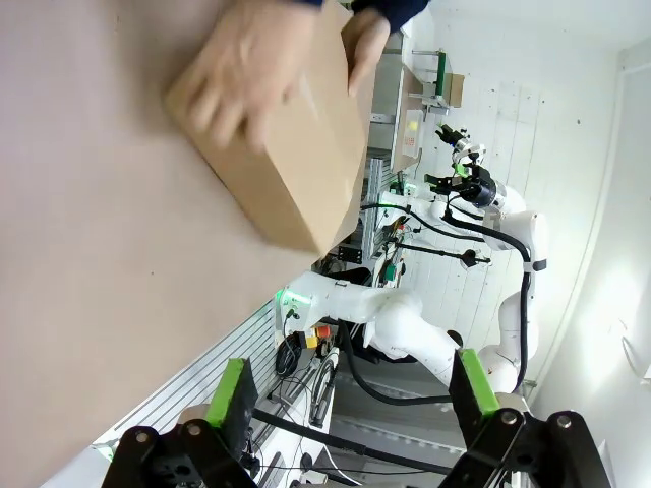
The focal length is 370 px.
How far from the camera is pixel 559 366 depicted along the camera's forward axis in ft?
8.736

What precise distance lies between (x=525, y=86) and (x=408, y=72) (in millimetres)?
1209

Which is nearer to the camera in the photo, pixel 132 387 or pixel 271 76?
pixel 271 76

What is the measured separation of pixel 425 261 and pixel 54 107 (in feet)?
11.414

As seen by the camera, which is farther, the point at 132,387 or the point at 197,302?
the point at 197,302

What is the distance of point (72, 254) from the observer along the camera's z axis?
27.3 centimetres

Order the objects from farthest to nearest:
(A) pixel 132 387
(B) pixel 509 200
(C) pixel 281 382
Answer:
1. (C) pixel 281 382
2. (B) pixel 509 200
3. (A) pixel 132 387

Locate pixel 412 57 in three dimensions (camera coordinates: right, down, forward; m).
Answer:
(0.469, -1.216, 1.915)

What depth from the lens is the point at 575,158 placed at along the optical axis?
230.4 centimetres

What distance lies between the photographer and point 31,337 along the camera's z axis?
0.236 meters

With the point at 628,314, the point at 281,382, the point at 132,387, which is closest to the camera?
the point at 132,387

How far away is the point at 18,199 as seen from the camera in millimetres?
208

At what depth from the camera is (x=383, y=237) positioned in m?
2.420

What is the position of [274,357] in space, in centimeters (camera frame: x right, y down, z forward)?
(-18.4, 29.5, 110.9)

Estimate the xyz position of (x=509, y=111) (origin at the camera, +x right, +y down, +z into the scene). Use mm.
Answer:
(1383, -1191, 2503)

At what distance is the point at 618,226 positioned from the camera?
2017 millimetres

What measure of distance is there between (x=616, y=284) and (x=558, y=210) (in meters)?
0.765

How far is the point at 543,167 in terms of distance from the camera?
246.1 cm

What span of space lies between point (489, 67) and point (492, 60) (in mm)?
68

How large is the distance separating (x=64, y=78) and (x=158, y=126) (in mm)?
126

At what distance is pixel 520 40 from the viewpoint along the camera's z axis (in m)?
2.272

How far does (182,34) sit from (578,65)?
2.935m

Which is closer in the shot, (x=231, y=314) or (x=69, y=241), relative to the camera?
(x=69, y=241)
